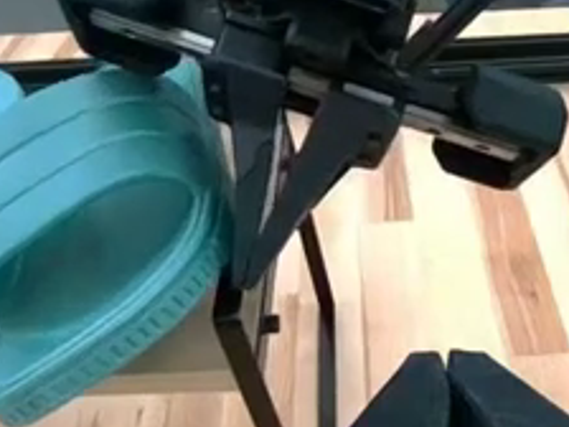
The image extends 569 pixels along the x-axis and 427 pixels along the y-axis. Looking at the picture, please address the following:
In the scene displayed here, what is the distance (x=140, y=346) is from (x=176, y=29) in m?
0.117

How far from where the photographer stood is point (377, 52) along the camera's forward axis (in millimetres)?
301

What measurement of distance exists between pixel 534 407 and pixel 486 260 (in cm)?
53.6

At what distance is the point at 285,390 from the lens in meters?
0.518

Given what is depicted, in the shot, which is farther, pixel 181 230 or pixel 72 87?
pixel 72 87

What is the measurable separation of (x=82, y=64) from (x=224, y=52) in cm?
65.4

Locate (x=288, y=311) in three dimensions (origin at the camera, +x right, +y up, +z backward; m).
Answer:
(0.004, -0.069, -0.578)

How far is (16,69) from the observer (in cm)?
93.6

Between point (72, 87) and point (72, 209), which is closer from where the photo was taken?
point (72, 209)

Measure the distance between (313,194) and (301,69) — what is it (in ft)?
0.154

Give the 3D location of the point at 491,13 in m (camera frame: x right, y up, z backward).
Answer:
(0.246, 0.235, -0.960)

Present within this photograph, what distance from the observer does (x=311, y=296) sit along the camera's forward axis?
1.934ft

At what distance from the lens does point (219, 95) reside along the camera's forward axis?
30.4 centimetres

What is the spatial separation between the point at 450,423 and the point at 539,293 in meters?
0.514

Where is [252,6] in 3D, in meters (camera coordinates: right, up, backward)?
(-0.010, 0.074, -0.300)

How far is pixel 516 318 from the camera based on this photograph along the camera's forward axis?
1.796ft

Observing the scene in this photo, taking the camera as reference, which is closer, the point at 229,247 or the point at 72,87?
the point at 229,247

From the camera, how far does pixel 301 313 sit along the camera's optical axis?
575mm

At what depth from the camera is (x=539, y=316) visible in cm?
54.7

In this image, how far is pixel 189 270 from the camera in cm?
29.9

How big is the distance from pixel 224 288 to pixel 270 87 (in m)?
0.076
